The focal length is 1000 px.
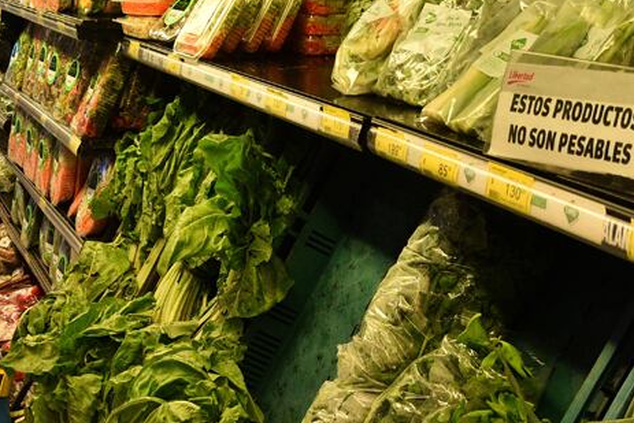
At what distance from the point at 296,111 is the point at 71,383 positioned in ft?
2.71

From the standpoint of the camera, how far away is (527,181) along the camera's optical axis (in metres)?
1.22

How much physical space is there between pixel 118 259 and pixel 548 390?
4.32 feet

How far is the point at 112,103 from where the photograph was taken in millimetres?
3080

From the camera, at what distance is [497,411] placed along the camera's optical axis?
1.38 metres

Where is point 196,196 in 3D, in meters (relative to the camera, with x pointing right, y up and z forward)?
(-0.27, 0.03, 2.23)

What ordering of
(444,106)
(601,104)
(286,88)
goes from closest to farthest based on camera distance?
1. (601,104)
2. (444,106)
3. (286,88)

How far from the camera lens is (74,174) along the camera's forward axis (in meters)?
3.41

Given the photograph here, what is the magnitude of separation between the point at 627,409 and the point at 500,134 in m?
0.39

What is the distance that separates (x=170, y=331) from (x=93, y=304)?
0.36 m

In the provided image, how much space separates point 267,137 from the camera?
2353 mm

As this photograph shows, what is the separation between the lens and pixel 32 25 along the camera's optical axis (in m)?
4.32

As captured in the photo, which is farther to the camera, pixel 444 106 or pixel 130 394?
pixel 130 394

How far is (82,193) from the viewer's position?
10.6 ft

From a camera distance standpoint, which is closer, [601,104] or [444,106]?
[601,104]

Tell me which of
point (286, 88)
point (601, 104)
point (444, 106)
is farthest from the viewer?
point (286, 88)

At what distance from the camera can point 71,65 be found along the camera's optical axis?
3.43 meters

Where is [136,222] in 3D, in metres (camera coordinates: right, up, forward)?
(-0.49, -0.03, 2.67)

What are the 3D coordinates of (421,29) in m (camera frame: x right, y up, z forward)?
(0.17, 0.30, 1.72)

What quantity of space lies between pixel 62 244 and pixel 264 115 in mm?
1348

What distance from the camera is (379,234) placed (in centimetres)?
213

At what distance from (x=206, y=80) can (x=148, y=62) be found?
44 cm

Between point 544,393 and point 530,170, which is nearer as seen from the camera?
point 530,170
